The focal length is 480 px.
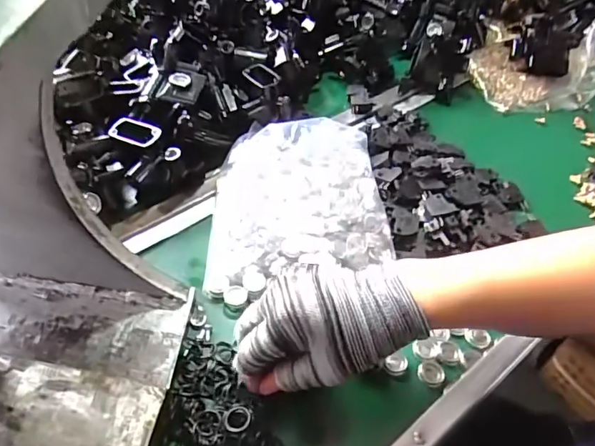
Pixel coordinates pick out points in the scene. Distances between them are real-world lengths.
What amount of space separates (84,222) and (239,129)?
22.1cm

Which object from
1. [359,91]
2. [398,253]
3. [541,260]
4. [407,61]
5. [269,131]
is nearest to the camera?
[541,260]

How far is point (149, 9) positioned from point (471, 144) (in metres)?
0.44

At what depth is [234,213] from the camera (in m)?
0.43

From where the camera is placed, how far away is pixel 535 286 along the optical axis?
0.32 meters

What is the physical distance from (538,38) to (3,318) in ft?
2.15

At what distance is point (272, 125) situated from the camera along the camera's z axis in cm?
48.3

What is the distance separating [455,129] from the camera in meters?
0.60

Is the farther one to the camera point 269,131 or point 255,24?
point 255,24

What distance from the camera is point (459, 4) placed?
2.170 feet

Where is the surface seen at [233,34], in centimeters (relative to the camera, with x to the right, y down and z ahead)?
(-7.9, -23.1, 58.8)

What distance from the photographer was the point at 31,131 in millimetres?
264

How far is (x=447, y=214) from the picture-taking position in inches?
17.68

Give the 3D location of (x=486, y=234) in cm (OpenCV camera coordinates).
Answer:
(17.6, 1.0, 46.2)

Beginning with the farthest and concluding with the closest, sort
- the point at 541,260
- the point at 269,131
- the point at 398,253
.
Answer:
the point at 269,131 > the point at 398,253 > the point at 541,260

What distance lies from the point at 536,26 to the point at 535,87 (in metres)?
0.07

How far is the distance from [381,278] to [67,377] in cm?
21.3

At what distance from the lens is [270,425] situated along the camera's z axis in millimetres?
327

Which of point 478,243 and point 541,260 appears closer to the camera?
point 541,260

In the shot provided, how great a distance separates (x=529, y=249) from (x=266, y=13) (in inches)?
19.70

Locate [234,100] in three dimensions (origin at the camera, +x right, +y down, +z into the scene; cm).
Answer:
(-6.8, -13.2, 51.5)

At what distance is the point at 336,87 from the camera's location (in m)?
0.61

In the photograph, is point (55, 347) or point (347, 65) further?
point (347, 65)
